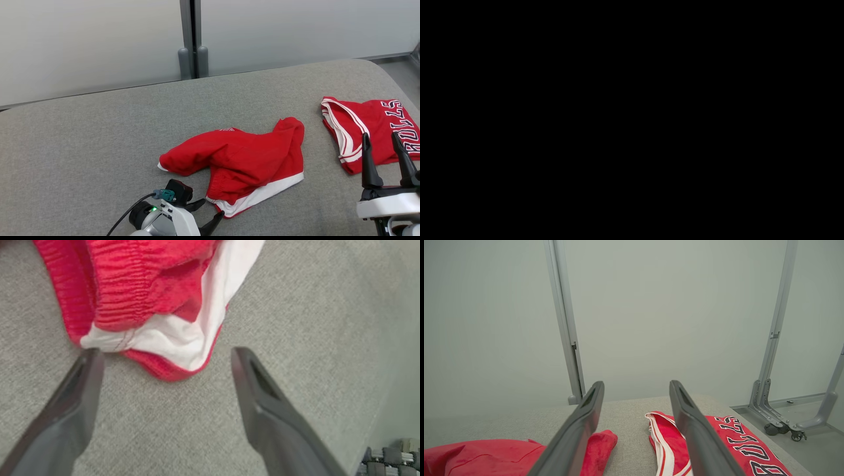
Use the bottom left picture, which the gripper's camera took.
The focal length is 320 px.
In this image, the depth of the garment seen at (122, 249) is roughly eleven centimetres.
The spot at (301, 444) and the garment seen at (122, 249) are nine centimetres apart.
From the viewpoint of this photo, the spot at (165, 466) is fifteen centimetres away.
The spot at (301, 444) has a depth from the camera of seven centimetres.
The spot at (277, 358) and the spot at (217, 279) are six centimetres apart.
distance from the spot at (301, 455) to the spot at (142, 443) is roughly nine centimetres
